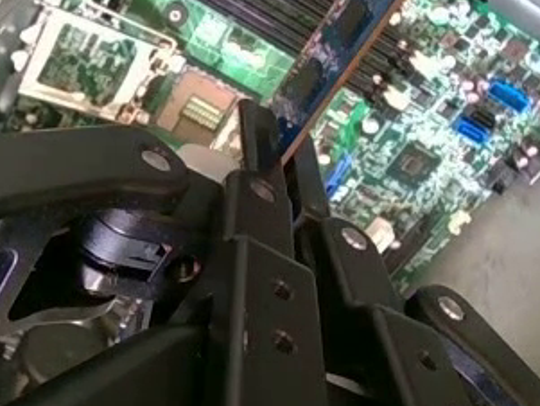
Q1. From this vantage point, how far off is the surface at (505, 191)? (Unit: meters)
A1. Its depth is about 0.383 meters.

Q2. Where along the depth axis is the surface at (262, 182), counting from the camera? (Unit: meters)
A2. Around 0.130 meters.

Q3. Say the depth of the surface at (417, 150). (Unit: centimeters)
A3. Close to 37.3 centimeters.

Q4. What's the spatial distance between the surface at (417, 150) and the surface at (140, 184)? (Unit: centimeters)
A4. ~28.5 centimeters

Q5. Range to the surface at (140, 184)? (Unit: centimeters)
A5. 10.6 centimeters or so.

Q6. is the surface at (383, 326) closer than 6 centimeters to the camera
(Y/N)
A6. N

